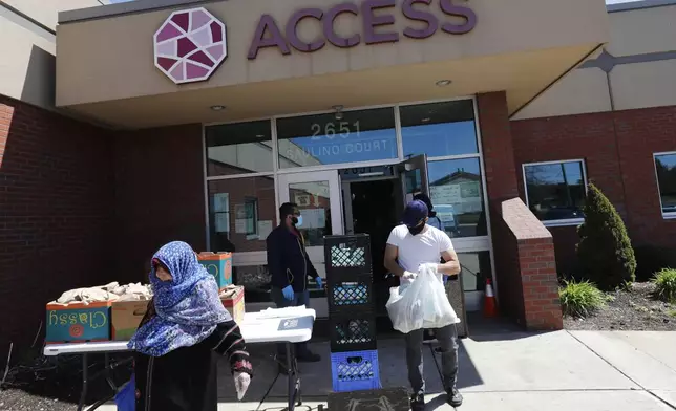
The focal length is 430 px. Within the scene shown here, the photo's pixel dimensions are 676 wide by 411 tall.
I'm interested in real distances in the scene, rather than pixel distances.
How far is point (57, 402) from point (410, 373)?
3.55 m

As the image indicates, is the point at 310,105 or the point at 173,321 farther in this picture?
the point at 310,105

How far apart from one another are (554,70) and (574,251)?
14.5 feet

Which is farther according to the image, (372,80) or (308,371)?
(372,80)

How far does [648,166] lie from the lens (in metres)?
9.04

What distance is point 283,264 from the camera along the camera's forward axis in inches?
199

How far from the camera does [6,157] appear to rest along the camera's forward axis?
548 centimetres

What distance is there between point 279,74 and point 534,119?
6.32 meters

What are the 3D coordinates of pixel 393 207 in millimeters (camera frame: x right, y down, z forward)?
(980, 28, 7609)

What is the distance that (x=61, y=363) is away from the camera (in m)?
5.31

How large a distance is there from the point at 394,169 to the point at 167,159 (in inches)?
155

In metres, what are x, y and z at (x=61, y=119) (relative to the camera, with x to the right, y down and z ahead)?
(-4.14, -1.29, 6.40)

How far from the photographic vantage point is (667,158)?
9141 mm

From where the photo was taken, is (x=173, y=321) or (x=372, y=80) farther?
(x=372, y=80)

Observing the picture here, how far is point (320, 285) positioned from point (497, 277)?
10.3ft

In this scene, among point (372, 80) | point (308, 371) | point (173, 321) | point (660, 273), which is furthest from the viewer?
point (660, 273)

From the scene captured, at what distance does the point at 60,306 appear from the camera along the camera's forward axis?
3658 millimetres

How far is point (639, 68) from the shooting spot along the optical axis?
9.20 meters

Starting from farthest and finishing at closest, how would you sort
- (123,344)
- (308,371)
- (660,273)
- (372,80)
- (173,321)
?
(660,273)
(372,80)
(308,371)
(123,344)
(173,321)

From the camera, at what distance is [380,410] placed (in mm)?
3492

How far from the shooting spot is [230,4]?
18.7 feet

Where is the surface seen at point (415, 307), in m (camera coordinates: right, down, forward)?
(0.63, 0.84, 3.51)

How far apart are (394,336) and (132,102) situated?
494 centimetres
